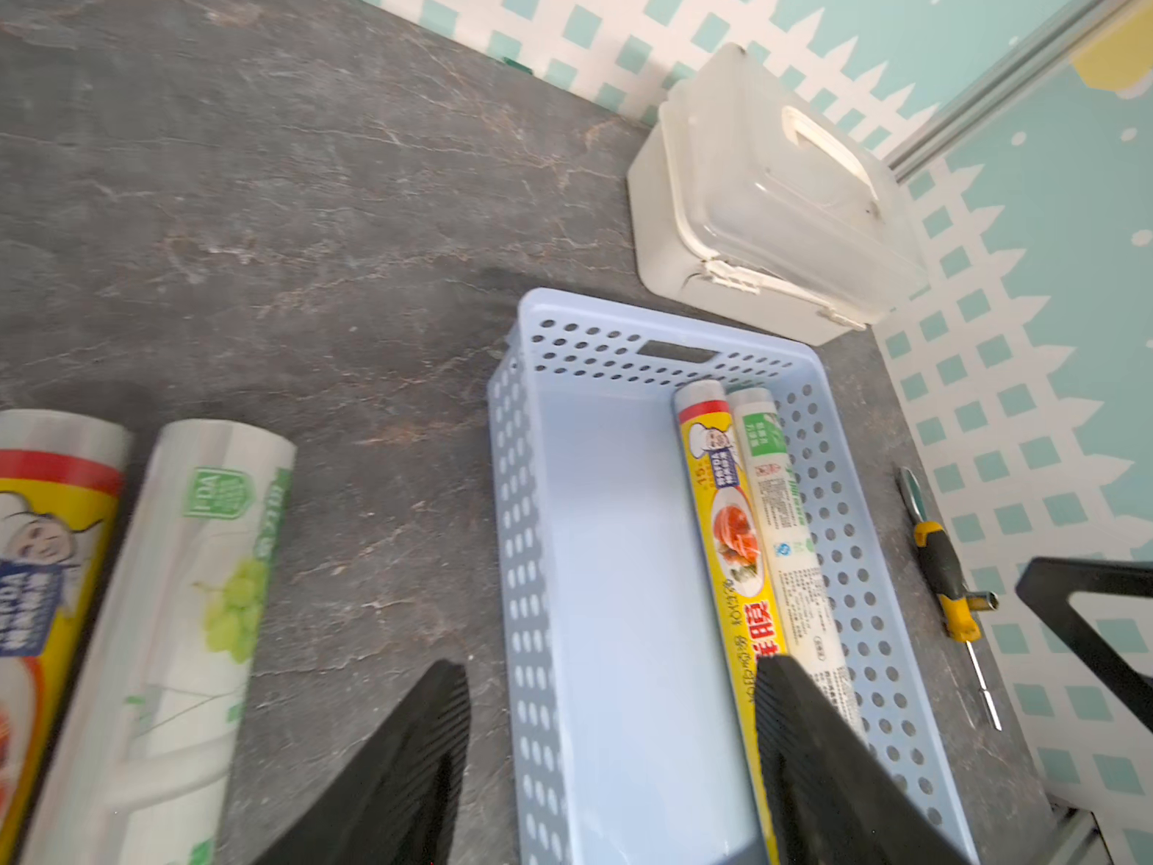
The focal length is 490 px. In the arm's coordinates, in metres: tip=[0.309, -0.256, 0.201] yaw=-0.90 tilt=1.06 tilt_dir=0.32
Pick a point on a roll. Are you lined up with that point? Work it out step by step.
Roll: pixel (135, 783)
Spot straight below the gripper: (402, 695)
Error right in the image ≈ -0.085 m
Error up in the image ≈ -0.024 m
Image right, in the arm's axes = (cos(yaw), sin(yaw)) = (cos(-0.90), sin(-0.90)) = (0.622, -0.783)
Image up, in the arm's axes = (-sin(yaw), cos(yaw)) = (0.783, 0.622)
Move = error right × image right + error up × image up = -0.085 × (0.622, -0.783) + (-0.024) × (0.783, 0.622) = (-0.072, 0.052) m
Goal = tip + move = (0.309, -0.256) + (-0.072, 0.052) = (0.237, -0.204) m
Length of the move = √((-0.072)² + 0.052²) = 0.089 m
Lined up (within 0.02 m)? 0.089 ≥ 0.02, so no
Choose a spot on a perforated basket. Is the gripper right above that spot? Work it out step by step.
Perforated basket: pixel (630, 759)
Spot straight below the gripper: (402, 695)
Error right in the image ≈ 0.130 m
Error up in the image ≈ -0.031 m
Image right, in the arm's axes = (cos(yaw), sin(yaw)) = (cos(-0.90), sin(-0.90)) = (0.622, -0.783)
Image up, in the arm's axes = (-sin(yaw), cos(yaw)) = (0.783, 0.622)
Move = error right × image right + error up × image up = 0.130 × (0.622, -0.783) + (-0.031) × (0.783, 0.622) = (0.057, -0.121) m
Goal = tip + move = (0.309, -0.256) + (0.057, -0.121) = (0.366, -0.377) m
Length of the move = √(0.057² + (-0.121)²) = 0.134 m
Lined up (within 0.02 m)? 0.134 ≥ 0.02, so no
